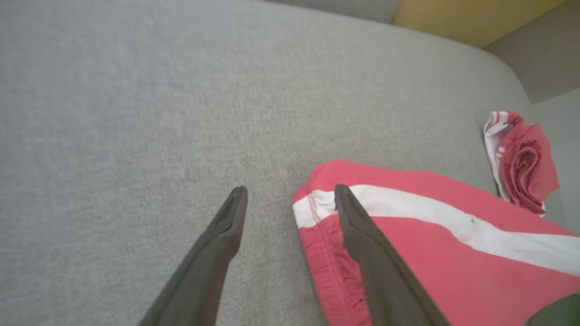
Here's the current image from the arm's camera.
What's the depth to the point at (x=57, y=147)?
124 millimeters.
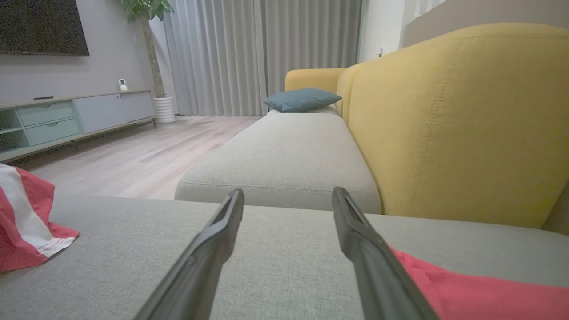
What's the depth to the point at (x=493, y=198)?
406 millimeters.
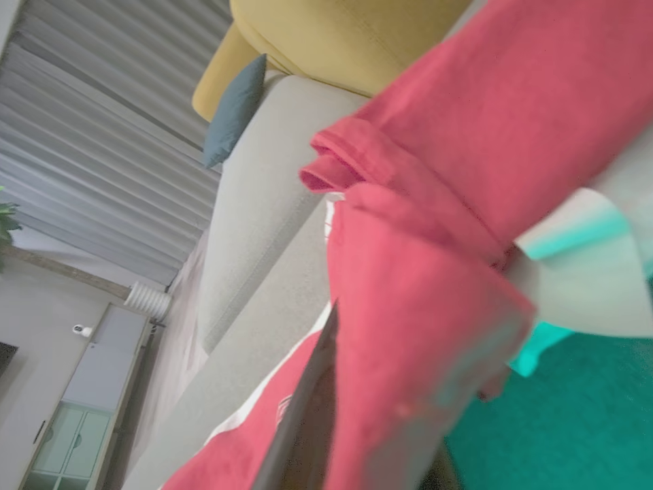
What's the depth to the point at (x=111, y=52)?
3097 millimeters.
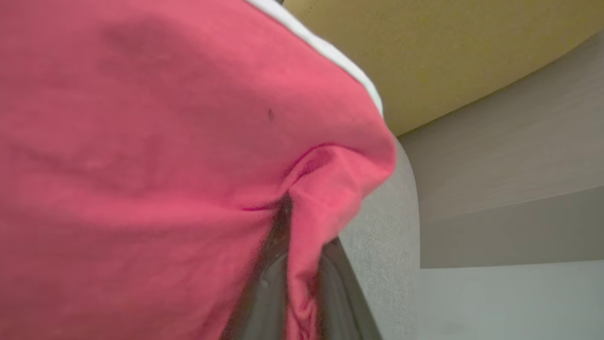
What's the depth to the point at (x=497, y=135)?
363 millimeters.
